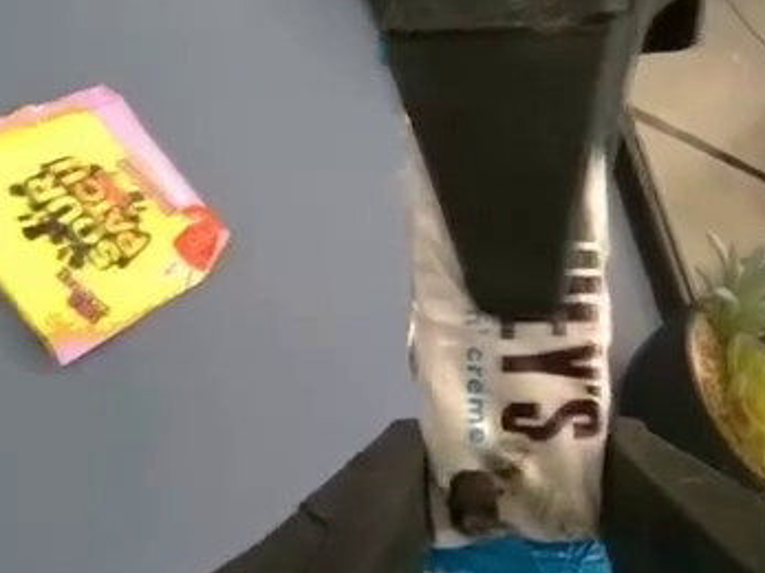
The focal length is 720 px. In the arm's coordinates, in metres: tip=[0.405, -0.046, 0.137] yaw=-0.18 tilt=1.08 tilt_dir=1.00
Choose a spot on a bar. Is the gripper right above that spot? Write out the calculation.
Bar: pixel (505, 331)
Going straight down, the gripper lands at: (514, 445)
Gap right in the image ≈ -0.016 m
Gap up in the image ≈ 0.004 m
Image right, in the arm's axes = (cos(yaw), sin(yaw)) = (cos(-0.18), sin(-0.18)) = (0.984, -0.179)
Image up, in the arm's axes = (-sin(yaw), cos(yaw)) = (0.179, 0.984)
Move = gap right · image right + gap up · image up = -0.016 · (0.984, -0.179) + 0.004 · (0.179, 0.984) = (-0.015, 0.007) m
Target = tip + move = (0.405, -0.046) + (-0.015, 0.007) = (0.390, -0.039) m
Length of the move = √((-0.015)² + 0.007²) = 0.017 m
Lined up (within 0.02 m)? 0.017 < 0.02, so yes
